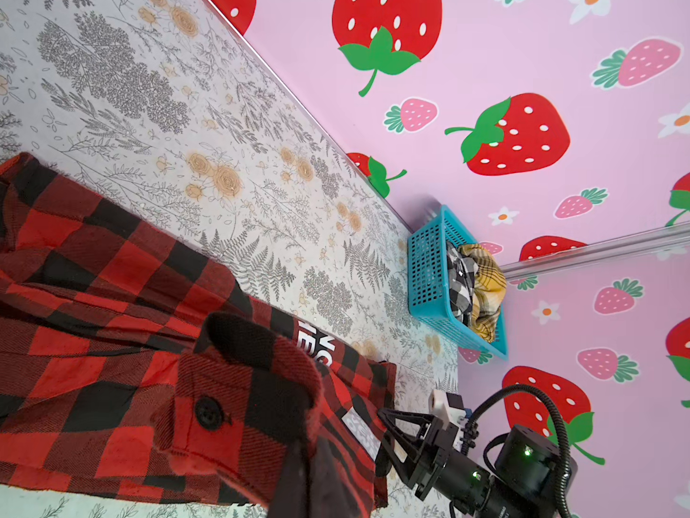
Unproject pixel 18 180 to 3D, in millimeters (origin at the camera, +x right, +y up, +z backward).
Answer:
(-273, 62, -237)

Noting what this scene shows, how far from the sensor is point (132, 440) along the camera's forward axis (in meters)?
0.247

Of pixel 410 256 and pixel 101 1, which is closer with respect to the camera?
pixel 101 1

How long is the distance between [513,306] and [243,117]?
79.3 cm

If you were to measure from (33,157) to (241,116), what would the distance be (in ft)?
0.900

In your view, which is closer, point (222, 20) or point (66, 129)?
point (66, 129)

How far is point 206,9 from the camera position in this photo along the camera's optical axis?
471 mm

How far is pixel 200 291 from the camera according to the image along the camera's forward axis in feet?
1.099

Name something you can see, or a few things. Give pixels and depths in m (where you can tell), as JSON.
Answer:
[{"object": "teal mesh basket", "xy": [426, 277]}, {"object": "shirt", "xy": [63, 326], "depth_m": 0.243}]

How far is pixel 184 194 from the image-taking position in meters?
0.370

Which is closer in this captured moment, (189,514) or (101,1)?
(189,514)

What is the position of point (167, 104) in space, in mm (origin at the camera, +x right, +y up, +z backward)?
(-224, 181, -381)

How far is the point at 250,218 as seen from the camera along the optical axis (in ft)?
1.433

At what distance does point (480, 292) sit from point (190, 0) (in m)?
0.784

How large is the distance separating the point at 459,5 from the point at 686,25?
30.3cm

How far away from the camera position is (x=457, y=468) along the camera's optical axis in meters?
0.402

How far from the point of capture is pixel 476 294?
81.3cm

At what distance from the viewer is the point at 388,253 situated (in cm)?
70.7
